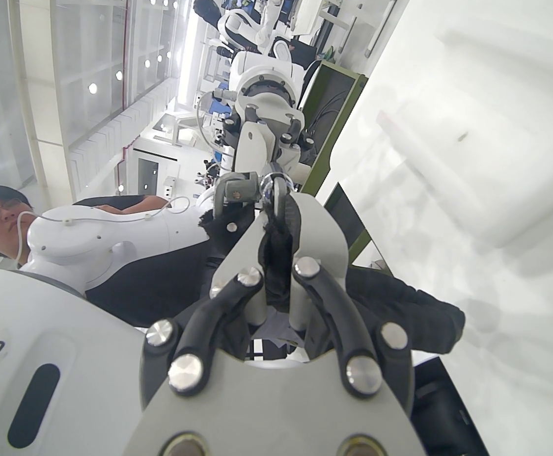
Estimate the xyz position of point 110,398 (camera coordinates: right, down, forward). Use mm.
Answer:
(-171, 177, 238)

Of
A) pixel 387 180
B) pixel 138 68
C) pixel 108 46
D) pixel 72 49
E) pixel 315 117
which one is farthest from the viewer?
pixel 138 68

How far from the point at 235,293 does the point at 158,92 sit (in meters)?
6.849

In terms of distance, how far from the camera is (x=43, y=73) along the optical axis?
3.022 metres

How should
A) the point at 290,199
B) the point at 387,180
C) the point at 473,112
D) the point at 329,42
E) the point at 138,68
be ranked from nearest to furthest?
1. the point at 290,199
2. the point at 473,112
3. the point at 387,180
4. the point at 329,42
5. the point at 138,68

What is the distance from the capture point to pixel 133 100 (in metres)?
5.328

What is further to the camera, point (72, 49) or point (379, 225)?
point (72, 49)

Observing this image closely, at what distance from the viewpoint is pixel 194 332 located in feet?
0.228

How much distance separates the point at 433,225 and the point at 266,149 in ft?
0.828

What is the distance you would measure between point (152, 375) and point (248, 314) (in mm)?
34

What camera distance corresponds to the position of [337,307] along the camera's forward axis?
74mm

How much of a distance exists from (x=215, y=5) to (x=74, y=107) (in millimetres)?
3907

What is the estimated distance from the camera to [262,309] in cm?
9.1

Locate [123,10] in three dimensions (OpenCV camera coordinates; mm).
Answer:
(-3148, -4436, 4267)

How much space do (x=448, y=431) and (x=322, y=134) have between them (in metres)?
0.966

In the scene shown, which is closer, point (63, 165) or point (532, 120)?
point (532, 120)

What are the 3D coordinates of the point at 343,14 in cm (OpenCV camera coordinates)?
(76.9, -243.7, 245.6)

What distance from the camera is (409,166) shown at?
347 mm

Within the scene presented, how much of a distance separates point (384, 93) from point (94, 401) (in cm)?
60.7

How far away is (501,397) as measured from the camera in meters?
0.200

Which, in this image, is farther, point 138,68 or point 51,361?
point 138,68

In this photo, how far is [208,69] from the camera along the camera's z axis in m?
5.221

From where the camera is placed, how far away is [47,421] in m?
0.194
